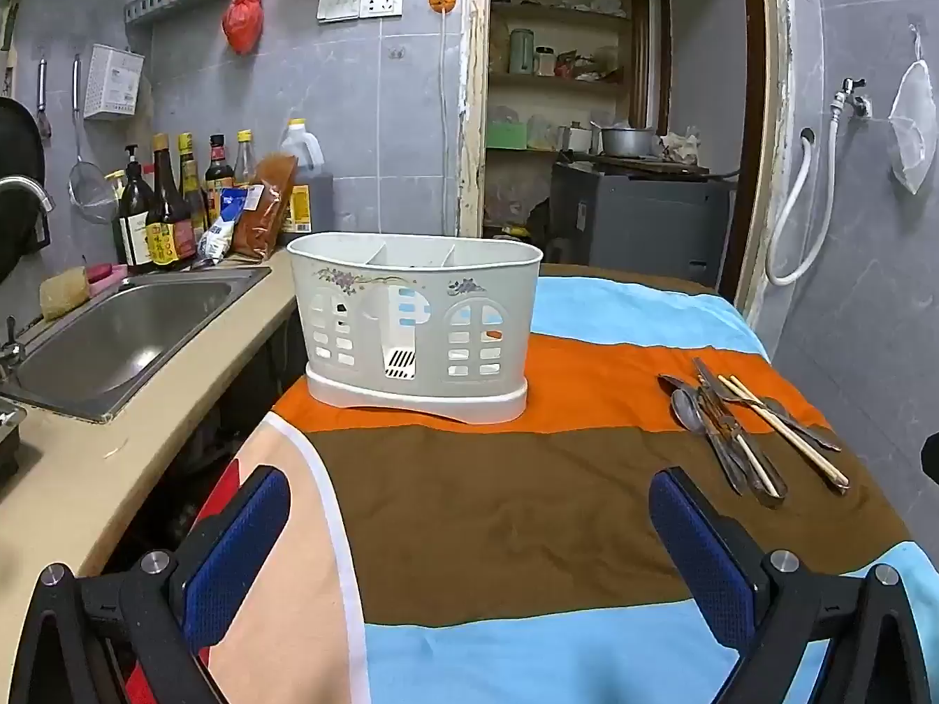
(1) Would the steel sink @ (121, 335) get closer to the centre if the camera's view shifted left?
Solution: yes
(2) To move the steel sink @ (121, 335) closer to the middle of the picture, which way would it have to go, right or left?
Solution: right
